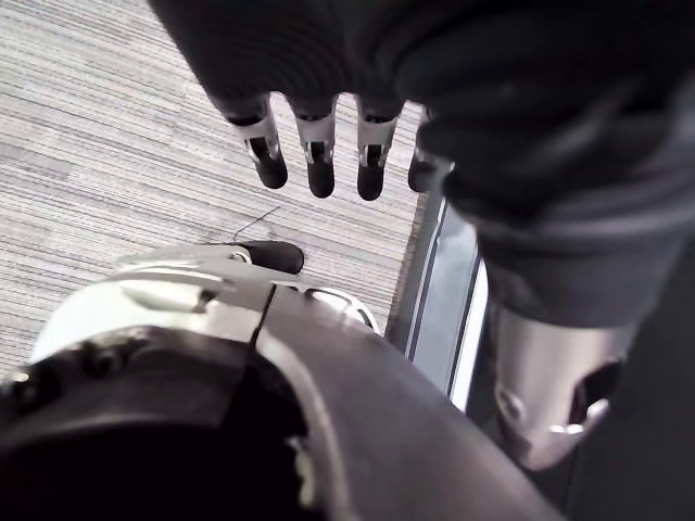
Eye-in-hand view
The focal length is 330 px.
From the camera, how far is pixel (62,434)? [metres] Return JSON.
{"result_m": 0.072}

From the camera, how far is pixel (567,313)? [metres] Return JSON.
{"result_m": 0.065}

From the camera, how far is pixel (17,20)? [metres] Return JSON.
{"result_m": 0.481}

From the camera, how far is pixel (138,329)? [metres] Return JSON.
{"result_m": 0.102}

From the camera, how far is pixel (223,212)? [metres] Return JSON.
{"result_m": 0.543}

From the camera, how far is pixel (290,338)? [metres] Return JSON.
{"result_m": 0.106}

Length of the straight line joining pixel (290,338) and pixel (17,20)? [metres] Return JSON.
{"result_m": 0.740}

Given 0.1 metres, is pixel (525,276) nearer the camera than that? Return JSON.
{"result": true}

